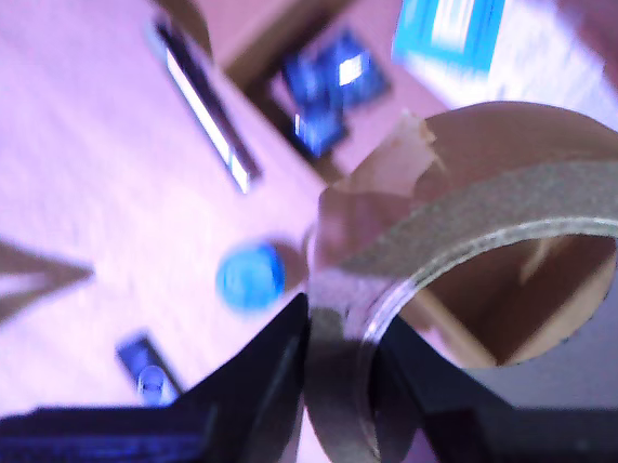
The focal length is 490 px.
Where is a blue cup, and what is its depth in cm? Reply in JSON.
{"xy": [248, 274], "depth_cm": 26.3}
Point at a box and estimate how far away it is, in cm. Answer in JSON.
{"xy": [301, 9], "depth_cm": 26.7}
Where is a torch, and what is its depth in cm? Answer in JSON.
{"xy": [205, 106], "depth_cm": 29.7}
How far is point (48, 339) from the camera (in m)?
0.30
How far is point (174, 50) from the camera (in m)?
0.30
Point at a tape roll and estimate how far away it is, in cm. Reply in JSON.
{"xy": [484, 237], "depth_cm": 9.3}
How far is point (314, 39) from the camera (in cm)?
31.0
